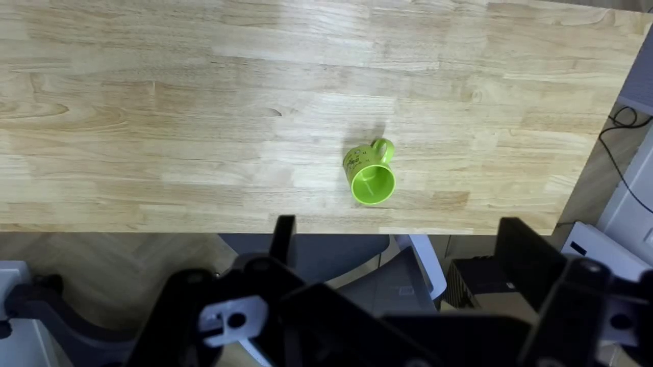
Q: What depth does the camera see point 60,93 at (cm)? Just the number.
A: 64.5
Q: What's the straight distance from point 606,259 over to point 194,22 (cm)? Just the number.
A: 192.5
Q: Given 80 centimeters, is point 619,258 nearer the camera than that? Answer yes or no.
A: no
